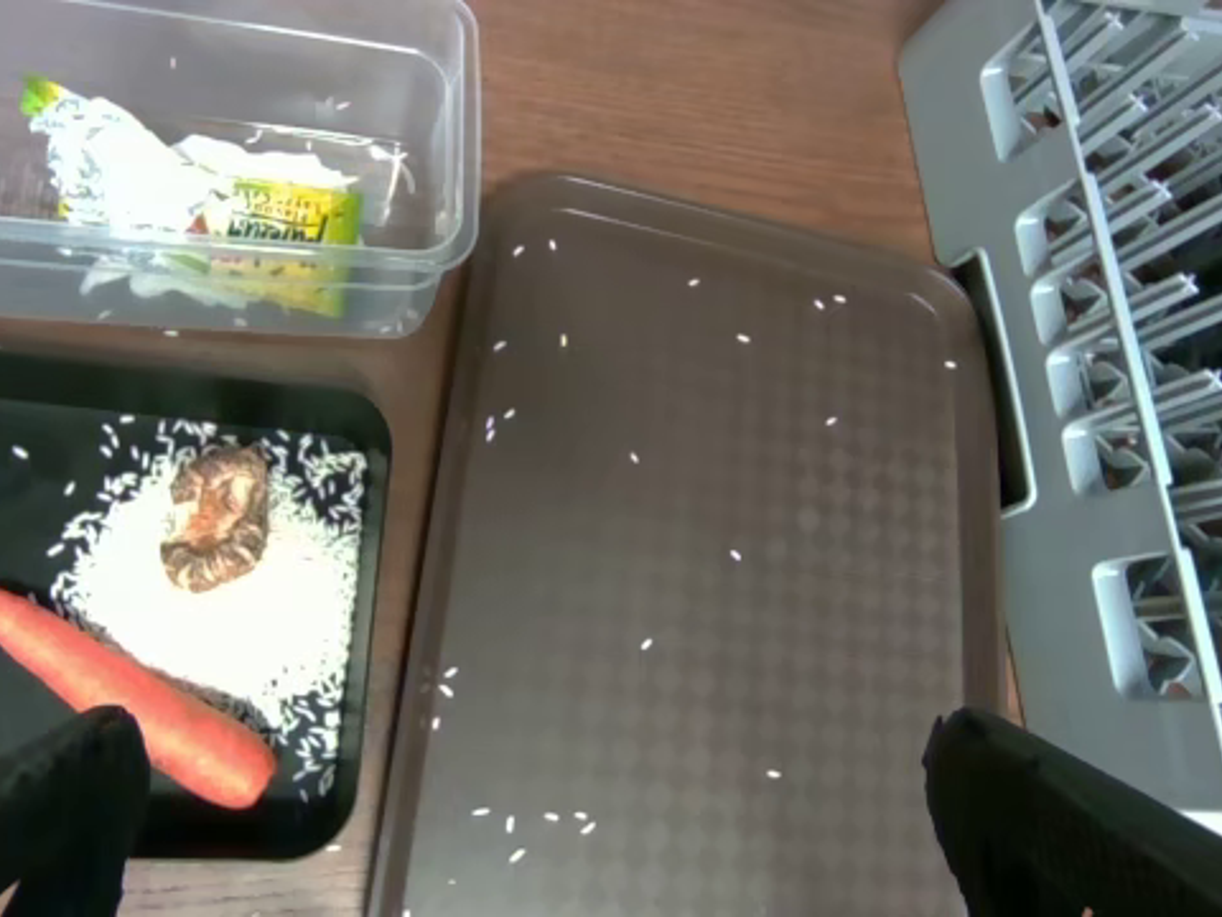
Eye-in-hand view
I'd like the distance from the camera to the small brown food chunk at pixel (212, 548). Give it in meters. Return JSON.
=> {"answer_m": 0.336}
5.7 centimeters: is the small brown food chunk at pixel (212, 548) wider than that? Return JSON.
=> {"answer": false}
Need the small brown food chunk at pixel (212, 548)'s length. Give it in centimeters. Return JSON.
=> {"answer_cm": 5.8}
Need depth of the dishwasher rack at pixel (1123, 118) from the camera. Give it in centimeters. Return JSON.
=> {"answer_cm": 44.5}
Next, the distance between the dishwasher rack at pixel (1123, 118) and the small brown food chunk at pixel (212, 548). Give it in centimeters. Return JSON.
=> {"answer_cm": 51.5}
